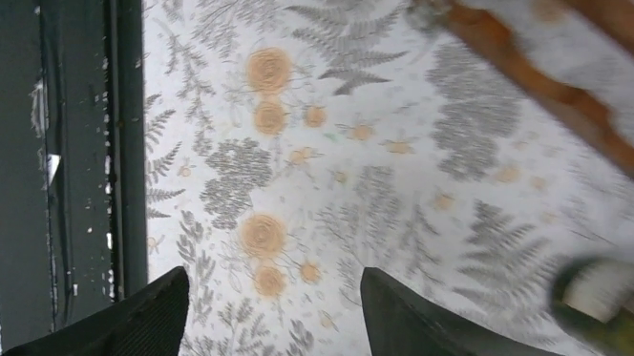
Would you say the bottle located at <616, 296> is to the right of my fingertips? -> yes
Does the scalloped rail located at <577, 109> have to move left or right to be centred horizontally in the picture? -> left
If the robot picked up the scalloped rail located at <577, 109> and carried it over to the bottle located at <616, 296>, would it move up or down in the image? -> down
